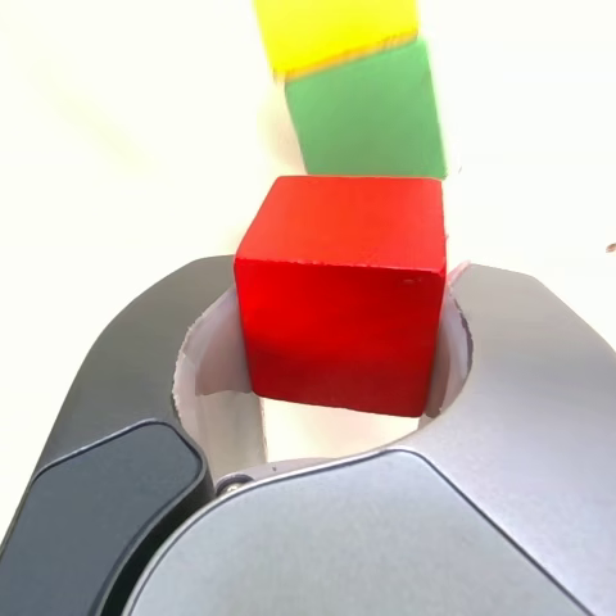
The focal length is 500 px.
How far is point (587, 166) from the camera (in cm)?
17.3
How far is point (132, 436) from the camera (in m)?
0.073
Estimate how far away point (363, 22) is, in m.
0.126
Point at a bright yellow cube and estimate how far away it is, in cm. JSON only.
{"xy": [335, 25], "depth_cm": 12.7}
